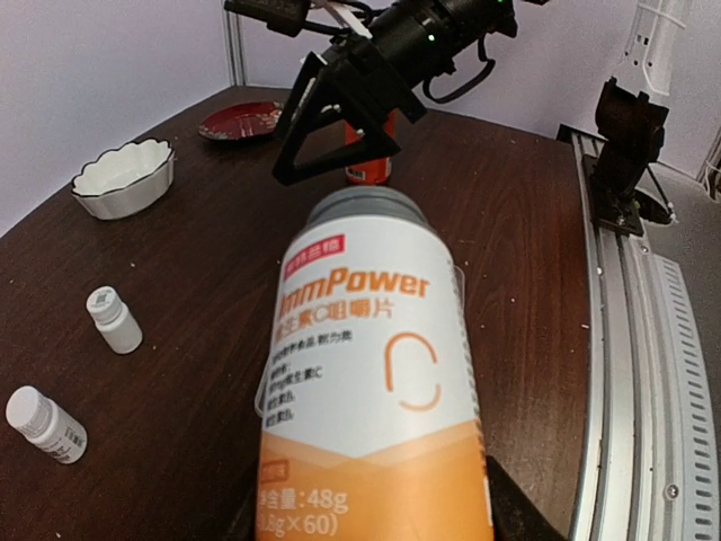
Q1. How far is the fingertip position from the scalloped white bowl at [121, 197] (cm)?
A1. 40.3

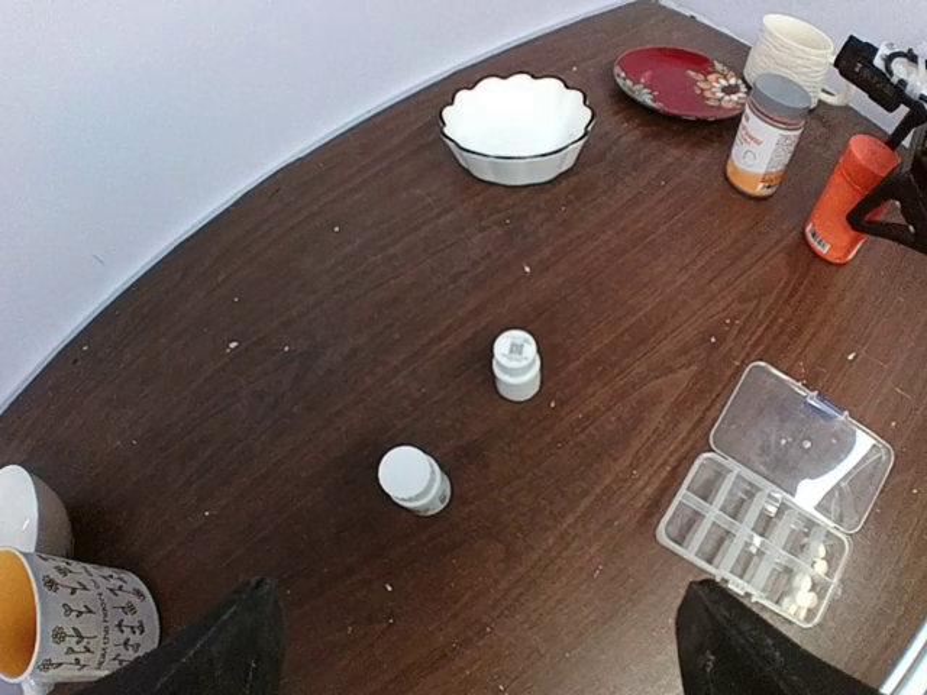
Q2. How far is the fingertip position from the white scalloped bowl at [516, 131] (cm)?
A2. 44.3

